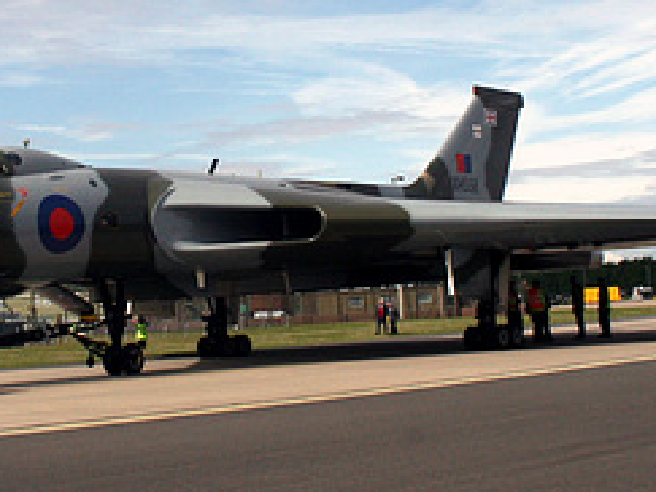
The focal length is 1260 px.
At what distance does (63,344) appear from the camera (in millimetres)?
48148

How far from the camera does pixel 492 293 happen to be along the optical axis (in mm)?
26529

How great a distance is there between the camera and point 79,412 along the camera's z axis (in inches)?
564

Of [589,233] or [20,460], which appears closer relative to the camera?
[20,460]

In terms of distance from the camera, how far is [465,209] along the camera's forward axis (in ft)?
81.7

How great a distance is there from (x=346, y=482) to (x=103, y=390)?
1031cm

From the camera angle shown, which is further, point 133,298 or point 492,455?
point 133,298

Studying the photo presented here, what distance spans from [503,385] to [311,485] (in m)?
7.62

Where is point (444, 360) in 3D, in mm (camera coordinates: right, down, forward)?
(1957, 1946, 22292)

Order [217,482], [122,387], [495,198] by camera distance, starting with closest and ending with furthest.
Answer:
[217,482], [122,387], [495,198]

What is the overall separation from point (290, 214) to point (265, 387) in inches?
293

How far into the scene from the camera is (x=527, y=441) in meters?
10.4

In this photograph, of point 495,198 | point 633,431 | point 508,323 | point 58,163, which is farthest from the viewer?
point 495,198

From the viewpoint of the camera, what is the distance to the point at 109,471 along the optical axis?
9292mm

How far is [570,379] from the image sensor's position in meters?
16.2

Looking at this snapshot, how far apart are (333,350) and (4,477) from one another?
67.4 feet

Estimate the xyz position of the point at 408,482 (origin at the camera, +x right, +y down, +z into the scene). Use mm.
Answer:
(507, 1519, 8462)

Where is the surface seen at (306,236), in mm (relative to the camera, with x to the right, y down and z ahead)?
(-426, -184, 23909)

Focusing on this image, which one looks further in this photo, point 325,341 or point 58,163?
point 325,341

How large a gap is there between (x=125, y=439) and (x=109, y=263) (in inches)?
448

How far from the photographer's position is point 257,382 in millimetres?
18496

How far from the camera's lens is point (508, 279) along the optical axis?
2690 centimetres

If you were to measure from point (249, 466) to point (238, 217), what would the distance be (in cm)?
1512
